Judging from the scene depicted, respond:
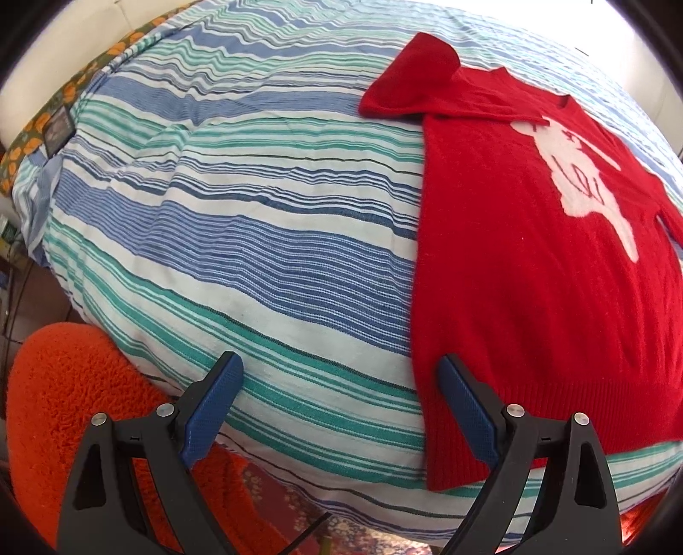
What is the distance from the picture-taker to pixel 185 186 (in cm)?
20.1

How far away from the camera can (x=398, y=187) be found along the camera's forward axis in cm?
17.3

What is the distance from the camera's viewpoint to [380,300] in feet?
0.454

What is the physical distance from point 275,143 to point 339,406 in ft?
0.721

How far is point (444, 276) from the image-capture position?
0.139 meters

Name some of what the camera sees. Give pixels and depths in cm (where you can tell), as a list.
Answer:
- red knit sweater (520, 265): 13.4 cm
- orange shaggy rug (72, 384)
- striped bedspread (255, 205): 17.9 cm

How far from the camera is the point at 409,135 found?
20.1 cm

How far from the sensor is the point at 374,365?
0.123 metres

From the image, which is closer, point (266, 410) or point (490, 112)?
point (266, 410)

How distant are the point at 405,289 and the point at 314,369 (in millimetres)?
64

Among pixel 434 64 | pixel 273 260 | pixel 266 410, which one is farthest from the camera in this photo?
pixel 434 64

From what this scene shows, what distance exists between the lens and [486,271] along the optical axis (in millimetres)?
136

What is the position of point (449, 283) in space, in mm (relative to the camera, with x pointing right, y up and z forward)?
(61, -2, 136)

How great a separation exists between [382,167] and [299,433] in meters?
0.183

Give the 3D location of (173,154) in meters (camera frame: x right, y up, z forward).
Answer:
(-0.197, 0.147, 0.236)

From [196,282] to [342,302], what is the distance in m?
0.096

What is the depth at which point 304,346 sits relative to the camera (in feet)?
0.427

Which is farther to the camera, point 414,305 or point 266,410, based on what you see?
point 414,305
